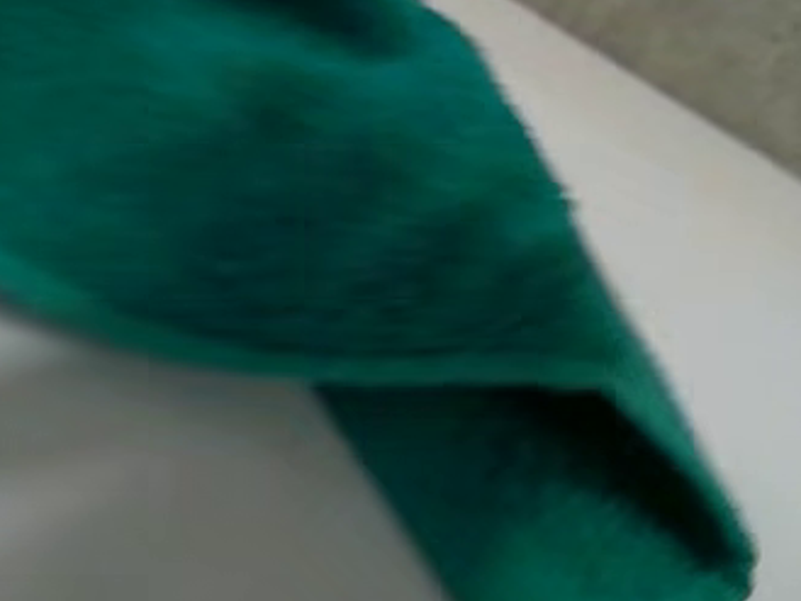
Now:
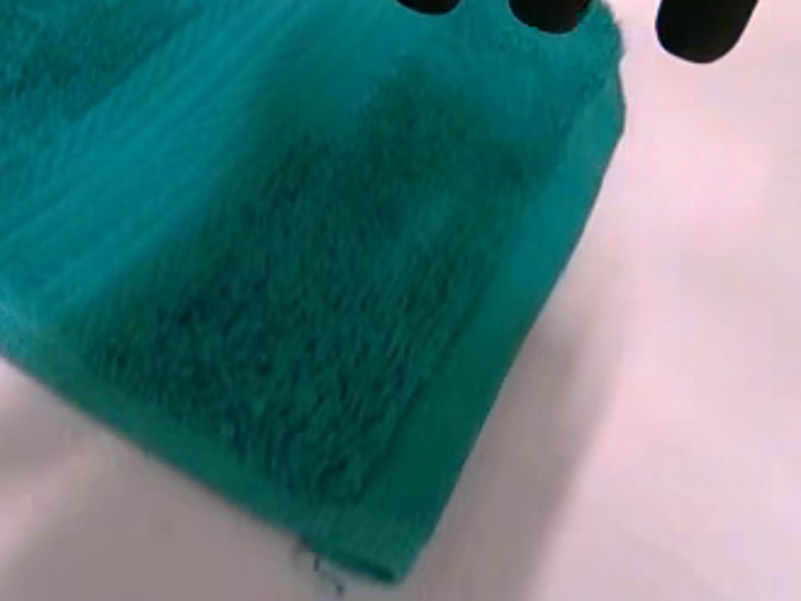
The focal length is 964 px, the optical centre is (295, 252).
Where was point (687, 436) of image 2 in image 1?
out of view
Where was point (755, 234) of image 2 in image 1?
out of view
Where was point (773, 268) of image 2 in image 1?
out of view
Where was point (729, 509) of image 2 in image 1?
out of view
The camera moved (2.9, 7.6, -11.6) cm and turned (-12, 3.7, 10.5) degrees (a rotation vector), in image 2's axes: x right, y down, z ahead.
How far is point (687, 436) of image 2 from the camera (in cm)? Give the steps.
Match in image 1: out of view, so can't triangulate
Depth ≈ 20.4 cm
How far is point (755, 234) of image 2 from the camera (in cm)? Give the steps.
Match in image 1: out of view, so can't triangulate
Depth ≈ 27.1 cm
